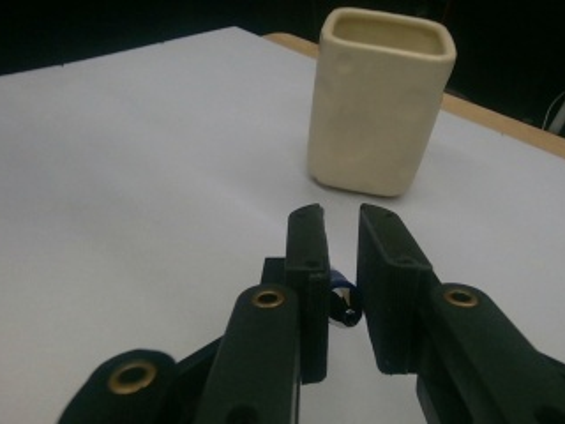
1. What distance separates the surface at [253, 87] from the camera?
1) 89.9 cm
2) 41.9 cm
2
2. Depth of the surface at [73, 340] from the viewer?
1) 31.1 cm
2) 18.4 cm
2
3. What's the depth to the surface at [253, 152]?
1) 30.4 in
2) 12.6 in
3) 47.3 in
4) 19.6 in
2
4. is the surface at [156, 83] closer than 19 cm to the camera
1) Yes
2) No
2
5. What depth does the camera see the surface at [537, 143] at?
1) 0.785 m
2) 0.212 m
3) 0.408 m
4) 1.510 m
3
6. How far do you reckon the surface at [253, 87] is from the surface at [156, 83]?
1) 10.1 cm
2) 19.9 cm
1
